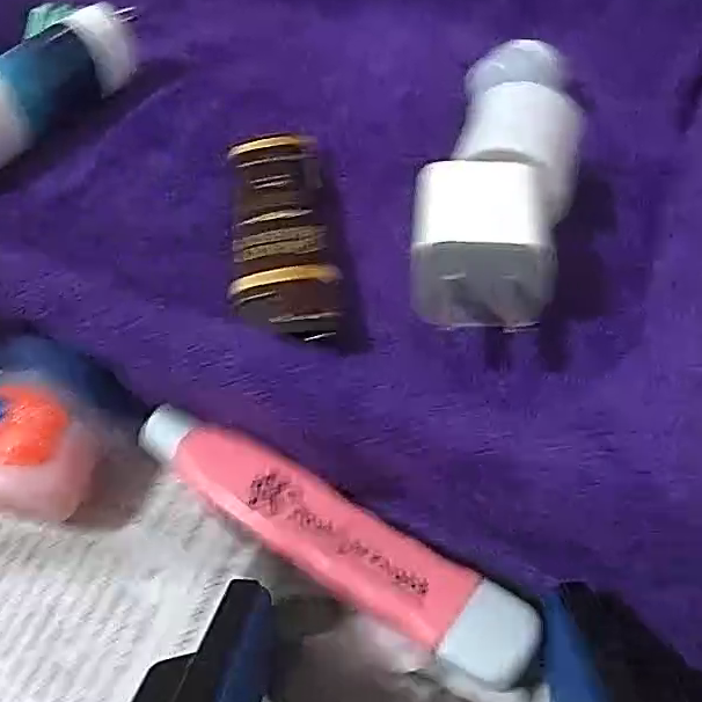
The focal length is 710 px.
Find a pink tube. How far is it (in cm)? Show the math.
Location: (388, 573)
Endpoints: (316, 580), (359, 507)
Apparent size = √((359 − 316)² + (580 − 507)²) = 85 px
Real size ≈ 1.5 cm
Distance = focal length × real size / apparent size = 710 × 1.5 / 85 = 12.5 cm
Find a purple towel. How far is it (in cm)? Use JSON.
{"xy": [568, 448], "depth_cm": 10.1}
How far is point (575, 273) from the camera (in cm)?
16.8
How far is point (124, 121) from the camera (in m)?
0.217
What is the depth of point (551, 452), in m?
0.101
